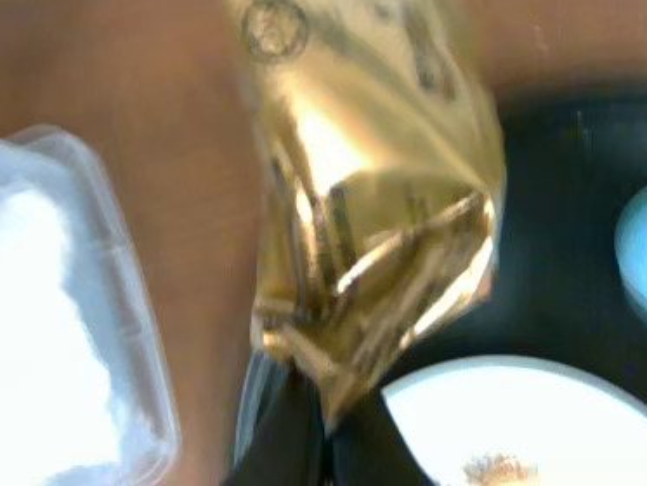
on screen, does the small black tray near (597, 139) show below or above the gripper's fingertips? In the photo, the small black tray near (597, 139) is above the gripper's fingertips.
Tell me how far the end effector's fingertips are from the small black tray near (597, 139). The Euclidean distance from the gripper fingertips to the small black tray is 207 mm.
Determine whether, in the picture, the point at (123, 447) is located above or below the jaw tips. The point at (123, 447) appears below the jaw tips in the picture.
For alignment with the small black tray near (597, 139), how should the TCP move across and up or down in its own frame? In the end effector's frame, pointing the fingers straight at the small black tray near (597, 139) calls for a shift of 120 mm to the right and 26 mm down.
